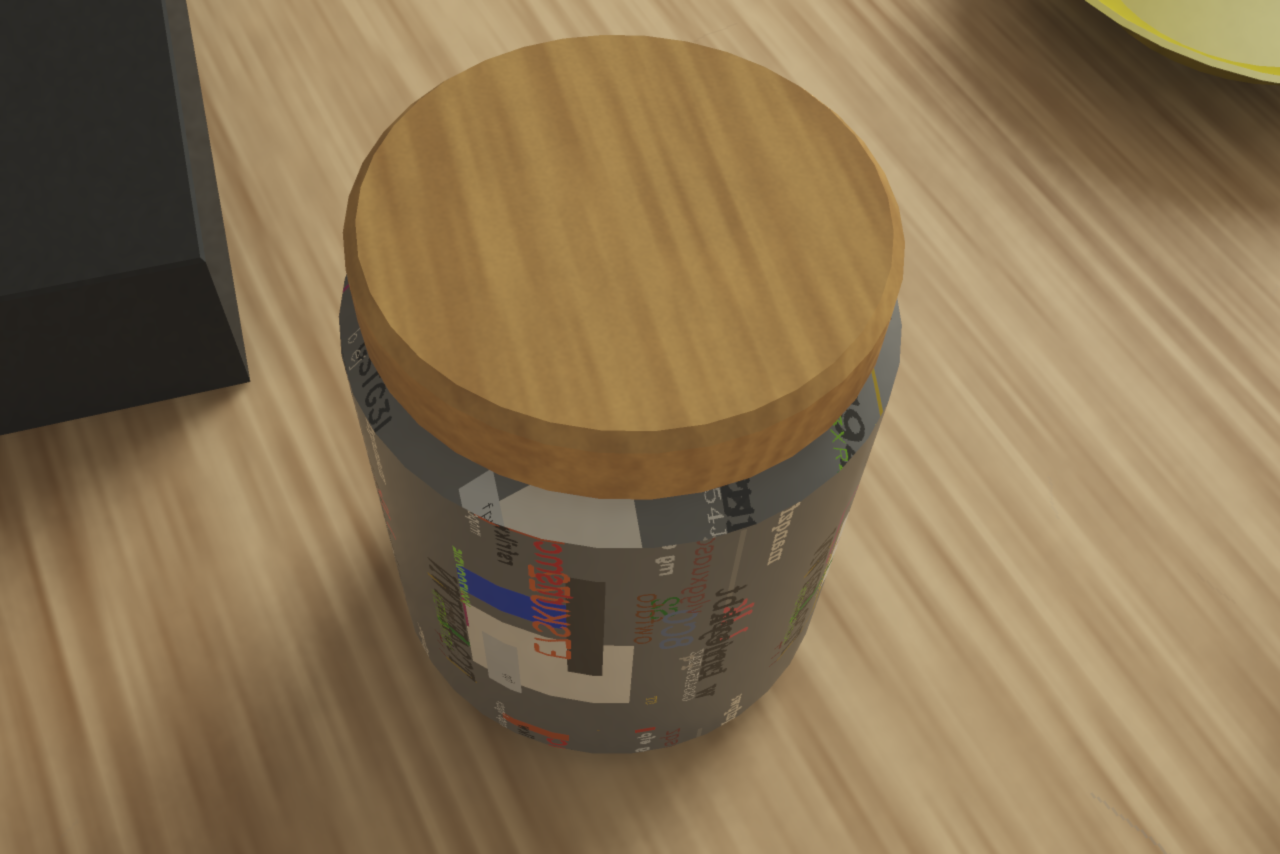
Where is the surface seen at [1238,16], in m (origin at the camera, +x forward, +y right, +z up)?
(0.365, 0.176, 0.121)

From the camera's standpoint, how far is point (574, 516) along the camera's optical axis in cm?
16.5

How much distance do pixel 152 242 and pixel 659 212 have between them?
127 millimetres

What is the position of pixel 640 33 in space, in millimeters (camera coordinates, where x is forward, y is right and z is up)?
(357, 0, 113)

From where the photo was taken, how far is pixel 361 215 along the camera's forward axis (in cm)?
17.0

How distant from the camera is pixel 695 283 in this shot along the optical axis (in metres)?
0.166

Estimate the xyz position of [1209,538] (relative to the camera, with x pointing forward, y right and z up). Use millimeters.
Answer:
(270, 124, -24)

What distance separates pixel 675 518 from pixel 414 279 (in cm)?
4.7

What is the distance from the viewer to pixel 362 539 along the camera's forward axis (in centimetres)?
26.2

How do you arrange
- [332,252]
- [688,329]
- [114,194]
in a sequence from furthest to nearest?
[332,252] > [114,194] > [688,329]

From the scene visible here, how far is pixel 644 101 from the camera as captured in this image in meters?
0.185

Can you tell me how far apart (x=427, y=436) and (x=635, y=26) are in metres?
0.224

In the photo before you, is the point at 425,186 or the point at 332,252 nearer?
the point at 425,186

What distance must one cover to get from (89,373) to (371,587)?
0.077 metres

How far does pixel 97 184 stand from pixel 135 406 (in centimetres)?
5.0

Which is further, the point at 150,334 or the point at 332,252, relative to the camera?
the point at 332,252

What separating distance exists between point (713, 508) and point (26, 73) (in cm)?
20.3

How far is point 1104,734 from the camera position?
0.801 feet

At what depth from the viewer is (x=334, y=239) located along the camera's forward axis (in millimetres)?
308

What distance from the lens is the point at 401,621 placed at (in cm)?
25.2

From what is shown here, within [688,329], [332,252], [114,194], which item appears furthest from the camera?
[332,252]

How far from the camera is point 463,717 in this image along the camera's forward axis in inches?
9.48
